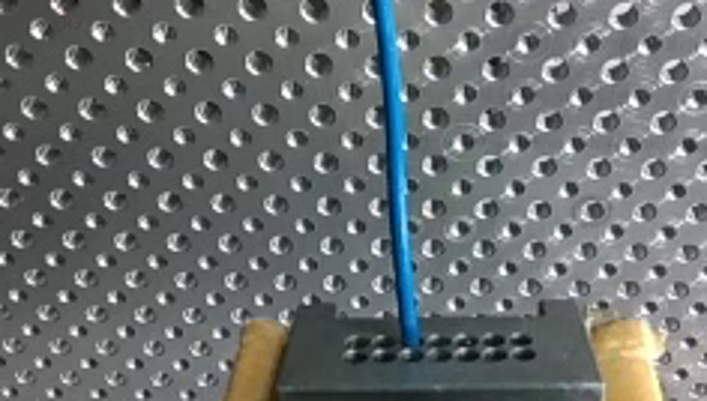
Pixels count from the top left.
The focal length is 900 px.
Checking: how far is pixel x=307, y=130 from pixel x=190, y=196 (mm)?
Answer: 55 millimeters
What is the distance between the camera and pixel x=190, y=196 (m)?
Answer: 0.346 meters
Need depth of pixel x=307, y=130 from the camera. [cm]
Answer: 32.3 centimeters
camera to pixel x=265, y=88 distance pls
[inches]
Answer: 12.4 inches
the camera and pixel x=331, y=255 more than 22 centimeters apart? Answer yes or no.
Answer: yes
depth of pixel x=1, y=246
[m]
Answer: 0.369 meters
